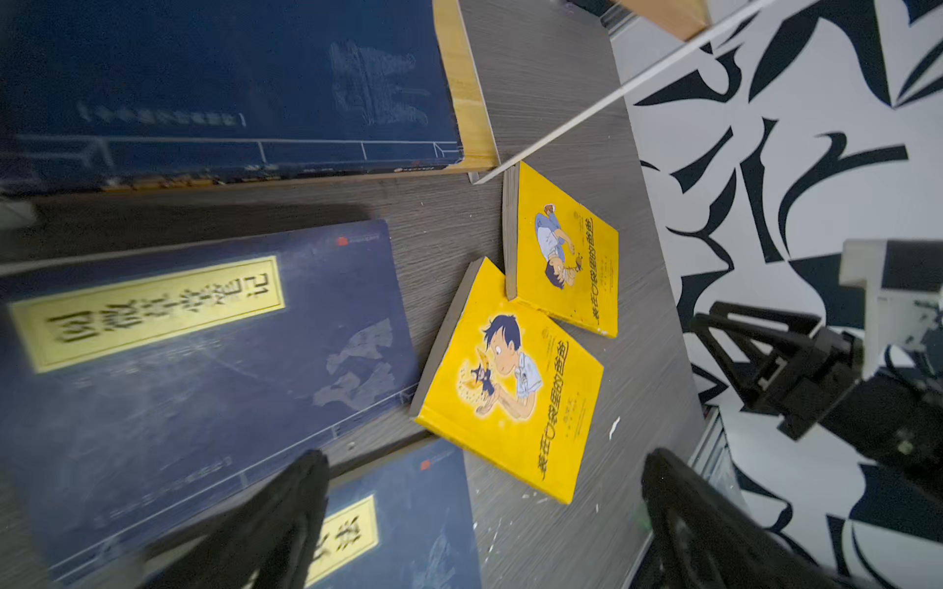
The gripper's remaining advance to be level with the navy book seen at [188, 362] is 0.07 meters.
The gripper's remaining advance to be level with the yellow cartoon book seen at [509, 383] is 0.17 meters.
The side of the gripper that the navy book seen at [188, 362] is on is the left.
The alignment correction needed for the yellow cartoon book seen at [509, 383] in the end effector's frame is 0.03 meters to the right and 0.12 meters down.
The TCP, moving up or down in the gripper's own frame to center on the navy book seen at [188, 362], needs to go 0.02 meters down.
